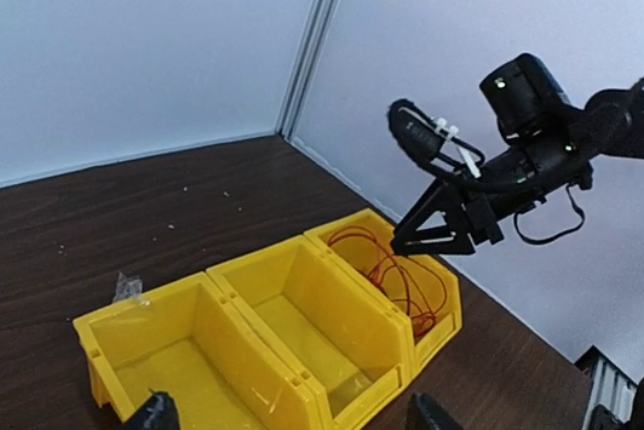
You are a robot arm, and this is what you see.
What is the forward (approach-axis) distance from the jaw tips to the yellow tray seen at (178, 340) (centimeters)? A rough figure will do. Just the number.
20
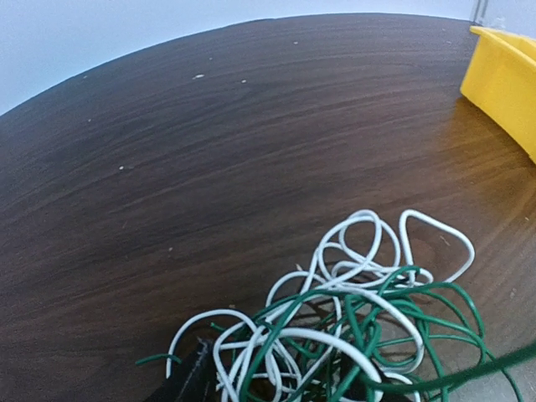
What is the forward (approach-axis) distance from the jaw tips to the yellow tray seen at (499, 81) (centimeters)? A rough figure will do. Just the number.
16
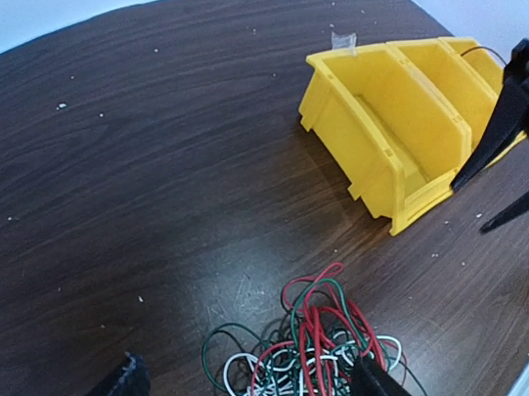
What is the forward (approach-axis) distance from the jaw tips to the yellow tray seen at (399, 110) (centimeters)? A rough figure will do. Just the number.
29
